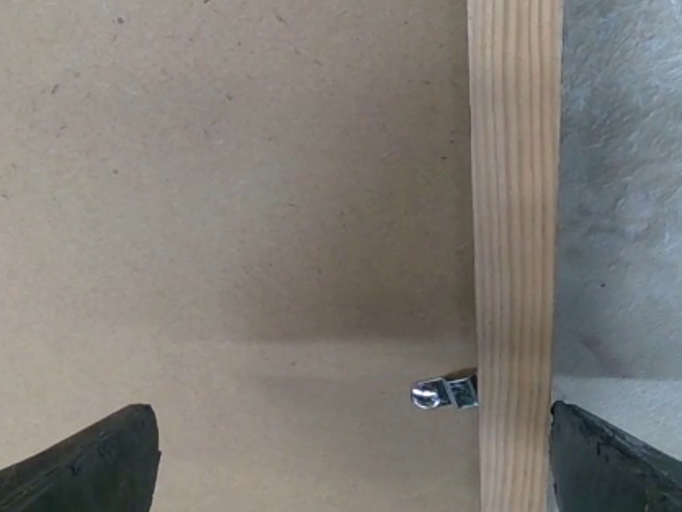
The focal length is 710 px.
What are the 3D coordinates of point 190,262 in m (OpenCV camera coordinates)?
(-0.036, 0.002, 0.172)

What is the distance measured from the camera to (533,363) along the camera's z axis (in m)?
0.150

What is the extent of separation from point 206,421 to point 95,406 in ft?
0.111

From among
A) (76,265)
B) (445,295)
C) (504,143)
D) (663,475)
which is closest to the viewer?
(663,475)

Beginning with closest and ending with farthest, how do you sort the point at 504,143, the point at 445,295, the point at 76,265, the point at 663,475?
the point at 663,475 < the point at 504,143 < the point at 445,295 < the point at 76,265

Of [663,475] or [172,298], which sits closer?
[663,475]

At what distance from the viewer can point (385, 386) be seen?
173 millimetres

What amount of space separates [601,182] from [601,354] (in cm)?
4.0

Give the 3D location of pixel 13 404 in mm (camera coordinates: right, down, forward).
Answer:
(-96, 44, 209)

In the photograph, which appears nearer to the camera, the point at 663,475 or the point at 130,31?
the point at 663,475

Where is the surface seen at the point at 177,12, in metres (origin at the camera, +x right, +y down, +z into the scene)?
(-0.033, -0.049, 0.146)

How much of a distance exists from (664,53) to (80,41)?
4.58 inches

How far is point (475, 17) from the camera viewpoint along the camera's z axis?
129 mm

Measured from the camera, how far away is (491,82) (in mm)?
132

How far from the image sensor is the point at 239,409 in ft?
0.617

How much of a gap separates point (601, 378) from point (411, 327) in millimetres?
45

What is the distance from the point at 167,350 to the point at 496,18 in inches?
4.50

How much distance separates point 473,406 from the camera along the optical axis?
16.8 cm

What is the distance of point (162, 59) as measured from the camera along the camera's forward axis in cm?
15.1

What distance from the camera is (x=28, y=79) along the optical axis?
0.160m

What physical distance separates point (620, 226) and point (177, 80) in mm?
96

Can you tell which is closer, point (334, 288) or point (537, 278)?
point (537, 278)

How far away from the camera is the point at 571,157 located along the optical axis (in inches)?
5.48
